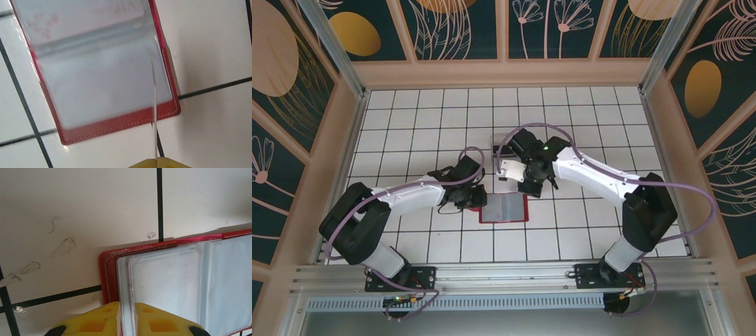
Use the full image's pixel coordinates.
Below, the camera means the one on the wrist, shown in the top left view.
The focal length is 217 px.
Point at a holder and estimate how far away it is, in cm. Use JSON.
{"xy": [91, 38], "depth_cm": 16.5}
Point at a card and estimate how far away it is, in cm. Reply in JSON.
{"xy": [154, 105], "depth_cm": 18.0}
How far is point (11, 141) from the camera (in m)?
0.187
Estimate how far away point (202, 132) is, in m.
0.199
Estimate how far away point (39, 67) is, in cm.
16.8
